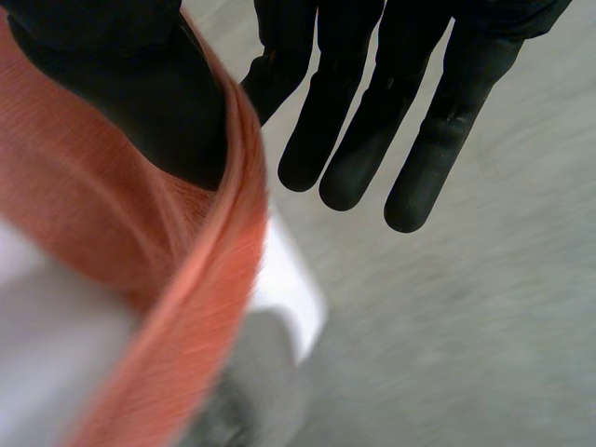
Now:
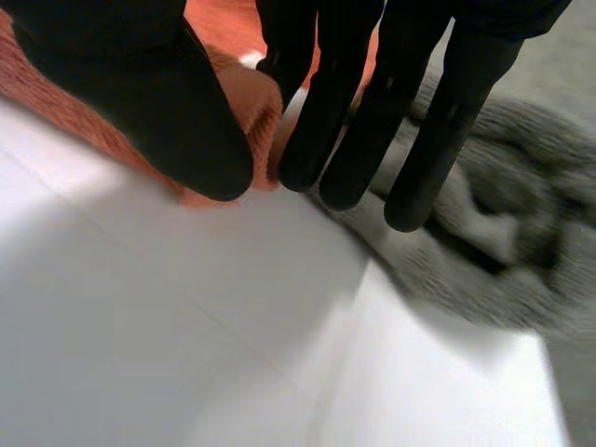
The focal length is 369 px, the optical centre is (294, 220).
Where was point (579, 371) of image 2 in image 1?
out of view
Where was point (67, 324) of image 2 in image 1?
out of view
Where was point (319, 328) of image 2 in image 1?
out of view
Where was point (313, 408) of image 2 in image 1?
out of view
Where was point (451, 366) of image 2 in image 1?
out of view
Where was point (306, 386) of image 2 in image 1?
out of view
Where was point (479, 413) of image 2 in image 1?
out of view
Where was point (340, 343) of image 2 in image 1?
out of view
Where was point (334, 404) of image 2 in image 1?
out of view
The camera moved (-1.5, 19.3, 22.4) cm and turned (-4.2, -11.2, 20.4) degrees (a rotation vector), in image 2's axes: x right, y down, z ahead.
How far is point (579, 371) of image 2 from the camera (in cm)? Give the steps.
Match in image 1: out of view, so can't triangulate
Depth by eye ~ 70.6 cm
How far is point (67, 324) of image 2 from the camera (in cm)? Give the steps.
Match in image 1: out of view, so can't triangulate
Depth by eye ~ 9.1 cm
